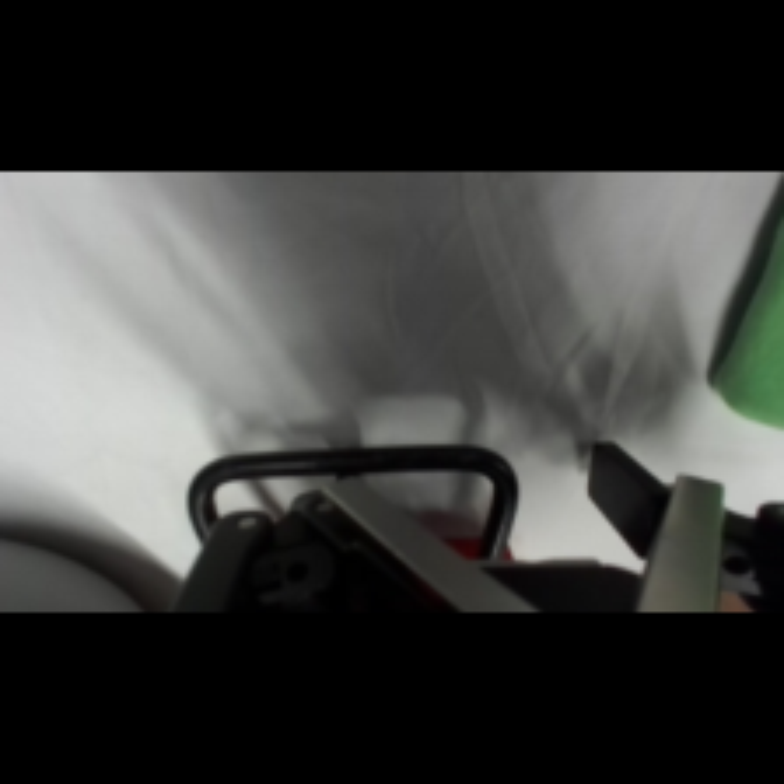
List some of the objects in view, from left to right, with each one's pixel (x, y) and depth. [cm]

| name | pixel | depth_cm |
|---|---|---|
| black metal handle | [358, 460] | 14.8 |
| green cloth | [750, 376] | 13.2 |

